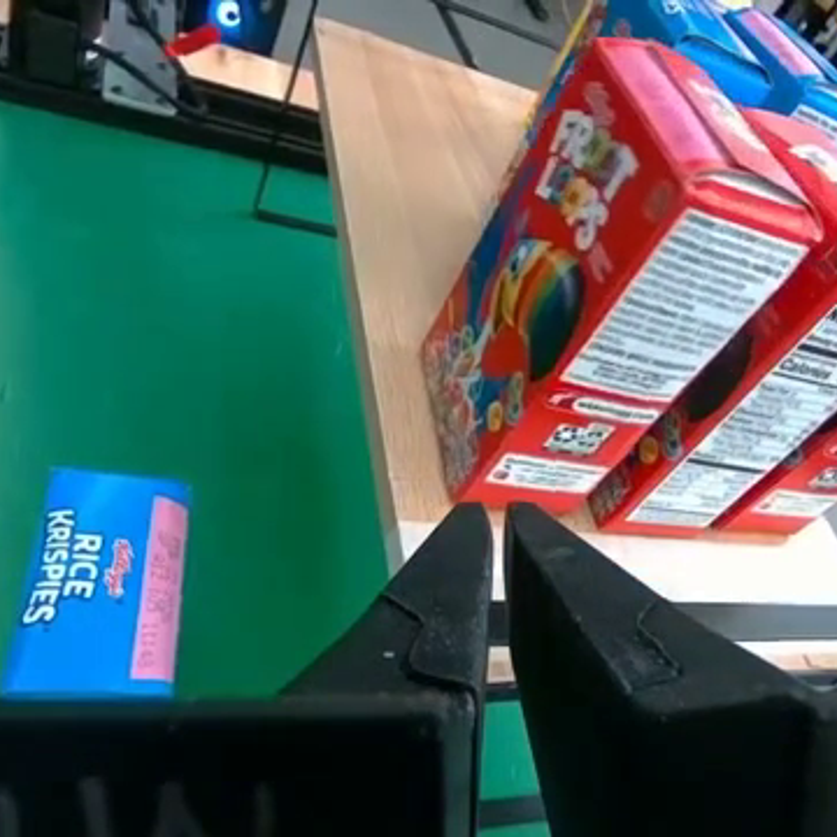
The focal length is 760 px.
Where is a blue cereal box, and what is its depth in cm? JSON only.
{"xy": [101, 603], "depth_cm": 19.6}
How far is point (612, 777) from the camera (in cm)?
6.2
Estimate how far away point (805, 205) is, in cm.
17.0
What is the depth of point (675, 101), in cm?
18.0
